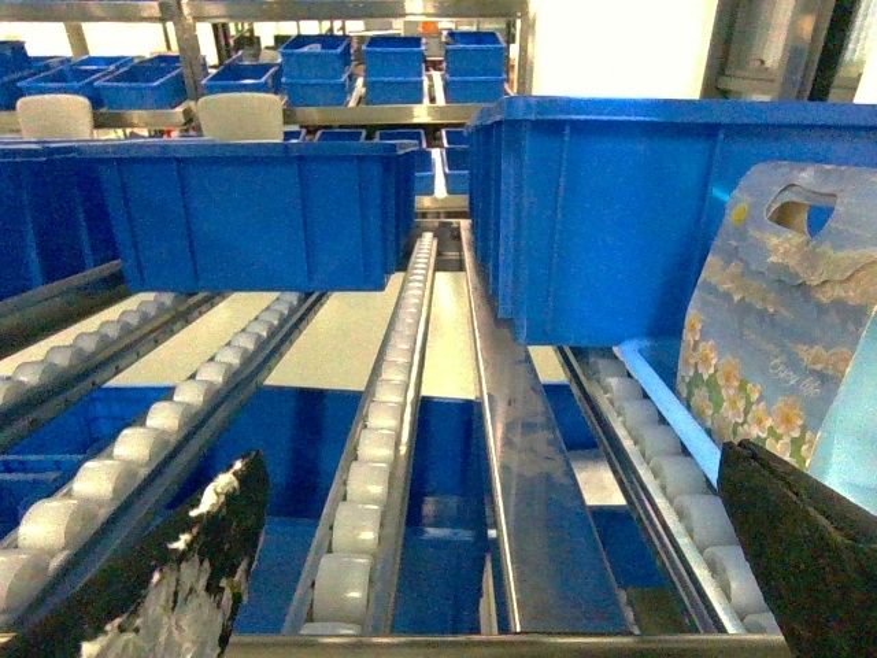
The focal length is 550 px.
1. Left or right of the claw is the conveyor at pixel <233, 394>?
It's left for the conveyor at pixel <233, 394>.
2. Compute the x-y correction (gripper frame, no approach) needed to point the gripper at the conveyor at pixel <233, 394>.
Move 184 mm left and 199 mm down.
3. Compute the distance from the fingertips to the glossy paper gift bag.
Distance is 207 mm.
